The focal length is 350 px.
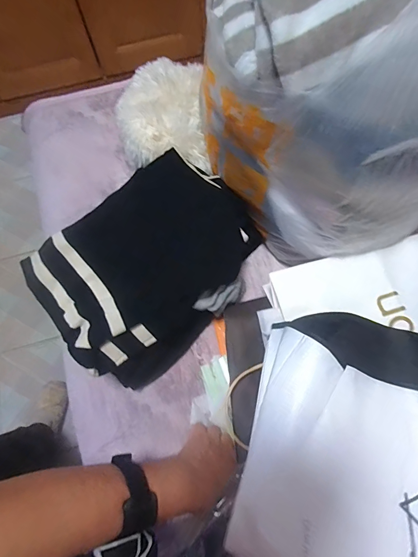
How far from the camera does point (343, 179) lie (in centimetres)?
33.9

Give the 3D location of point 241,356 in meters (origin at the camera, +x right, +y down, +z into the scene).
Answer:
(0.043, 0.105, 0.462)

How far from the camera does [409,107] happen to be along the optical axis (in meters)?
0.274

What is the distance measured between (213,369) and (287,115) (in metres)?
0.324

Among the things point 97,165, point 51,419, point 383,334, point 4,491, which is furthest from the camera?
point 51,419

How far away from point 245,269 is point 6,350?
762 mm

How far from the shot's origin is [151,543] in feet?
1.087

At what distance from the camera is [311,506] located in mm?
309

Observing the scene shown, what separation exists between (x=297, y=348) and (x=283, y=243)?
0.184 m

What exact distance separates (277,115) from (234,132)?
3.08 inches

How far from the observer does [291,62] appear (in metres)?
0.303

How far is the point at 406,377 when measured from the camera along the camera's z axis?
37.9cm

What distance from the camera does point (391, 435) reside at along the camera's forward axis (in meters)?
0.366

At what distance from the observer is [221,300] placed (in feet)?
1.485

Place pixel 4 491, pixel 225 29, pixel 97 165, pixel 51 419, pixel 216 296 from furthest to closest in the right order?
pixel 51 419 > pixel 97 165 > pixel 216 296 > pixel 225 29 > pixel 4 491

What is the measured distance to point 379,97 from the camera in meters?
0.278

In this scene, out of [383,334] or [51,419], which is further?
[51,419]

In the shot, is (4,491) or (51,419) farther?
(51,419)

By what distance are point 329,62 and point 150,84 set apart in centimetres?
32.6

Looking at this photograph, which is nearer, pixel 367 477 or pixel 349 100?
pixel 349 100

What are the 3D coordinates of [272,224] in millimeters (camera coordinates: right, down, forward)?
(87, -74, 471)

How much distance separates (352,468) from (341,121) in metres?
0.328

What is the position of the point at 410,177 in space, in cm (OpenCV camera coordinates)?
(20.0, -10.1, 34.4)
